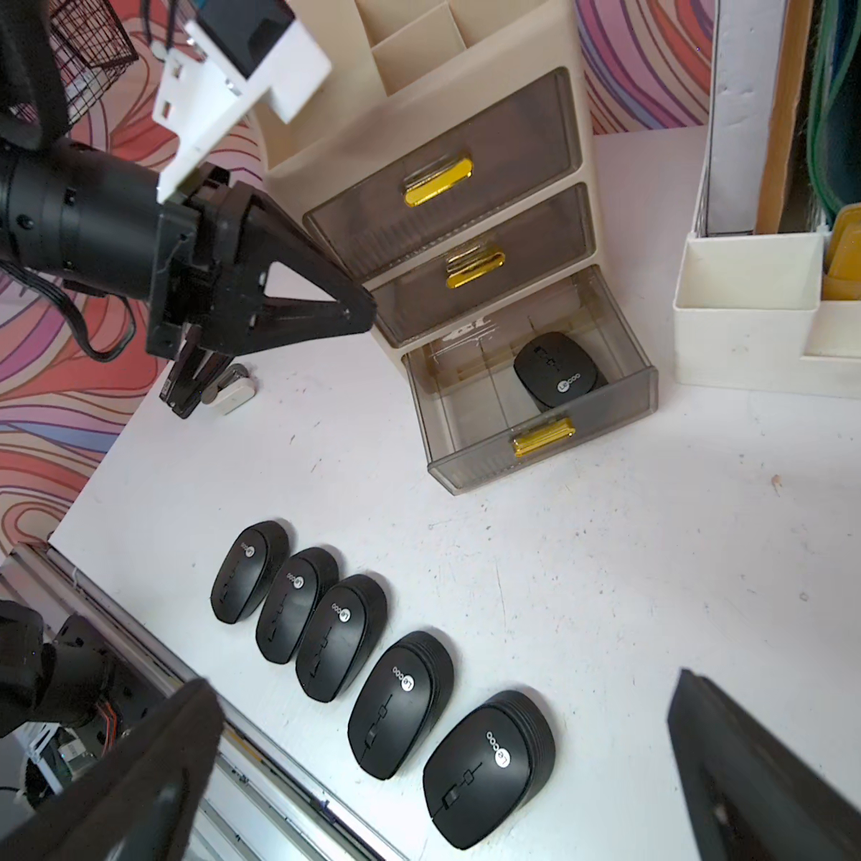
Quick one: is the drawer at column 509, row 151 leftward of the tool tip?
No.
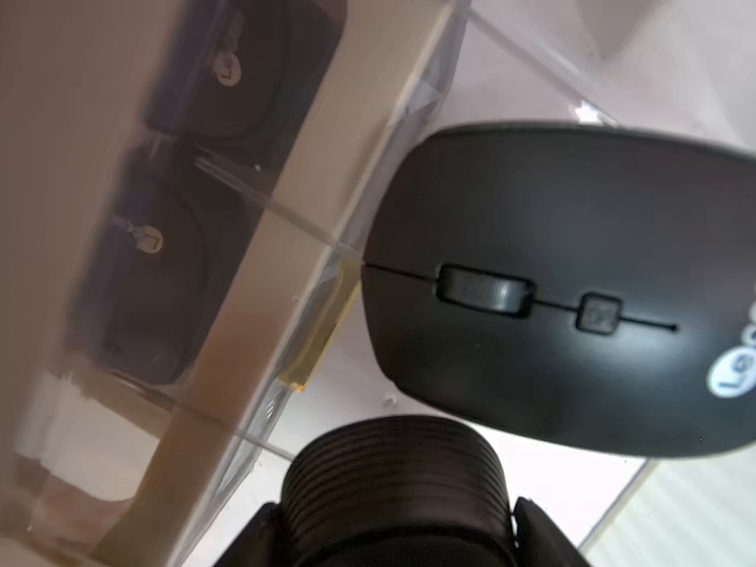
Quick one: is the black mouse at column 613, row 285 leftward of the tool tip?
No.
